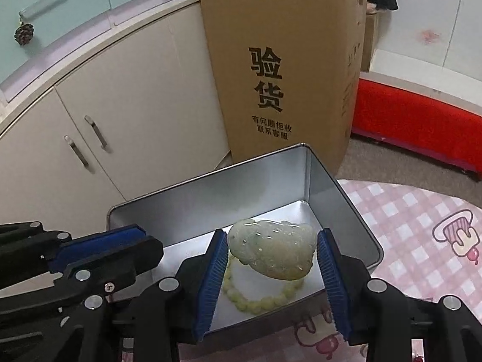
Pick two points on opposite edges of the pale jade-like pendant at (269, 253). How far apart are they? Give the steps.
True size: about 2.7 cm
Edges: (267, 275), (274, 221)
Size in the image = sqrt((274 - 267)^2 + (275 - 221)^2) = 54 px
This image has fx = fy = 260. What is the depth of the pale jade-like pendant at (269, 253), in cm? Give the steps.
Distance = focal length * true size / size in the image = 260 * 2.7 / 54 = 13.0 cm
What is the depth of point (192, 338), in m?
0.064
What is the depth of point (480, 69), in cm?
94.5
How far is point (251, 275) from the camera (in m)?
0.176
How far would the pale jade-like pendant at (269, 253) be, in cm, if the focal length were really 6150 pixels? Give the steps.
Distance = focal length * true size / size in the image = 6150 * 2.7 / 54 = 307.5 cm
